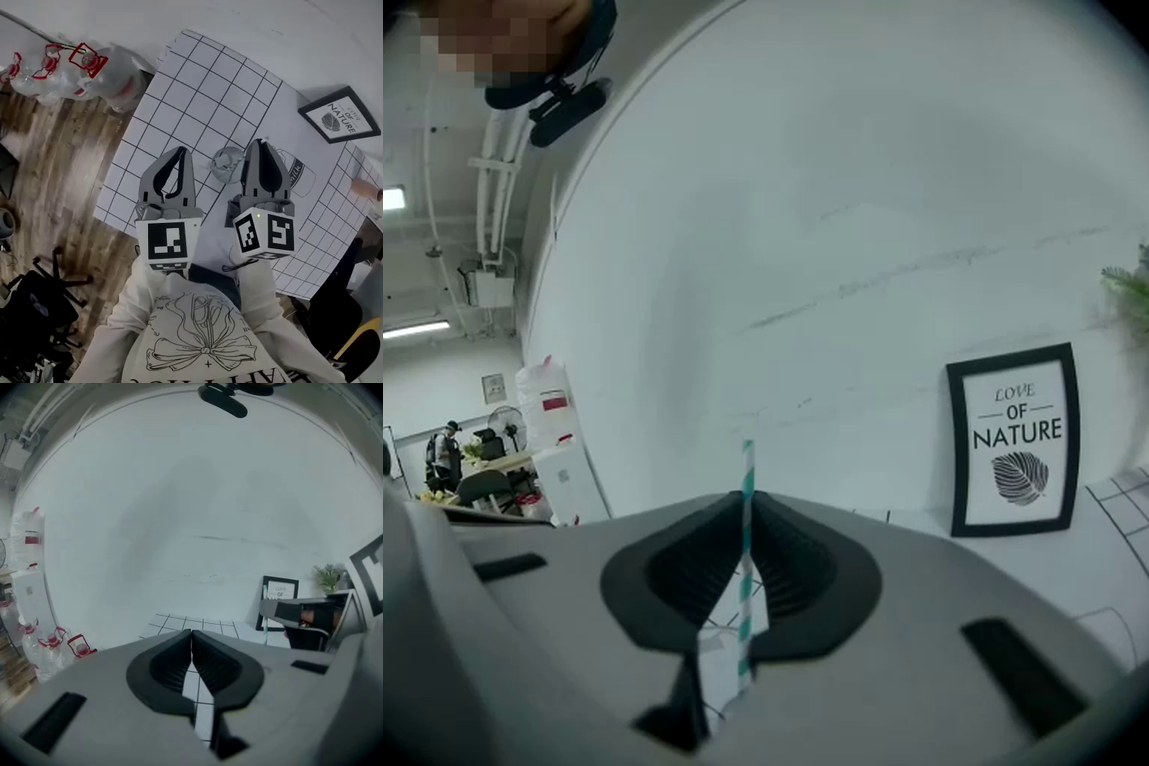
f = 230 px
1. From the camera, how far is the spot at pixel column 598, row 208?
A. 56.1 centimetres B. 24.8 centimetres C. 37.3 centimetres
A
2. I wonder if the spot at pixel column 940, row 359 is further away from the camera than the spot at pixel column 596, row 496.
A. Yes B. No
B
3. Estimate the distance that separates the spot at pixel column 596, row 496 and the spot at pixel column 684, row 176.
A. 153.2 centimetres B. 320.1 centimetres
A
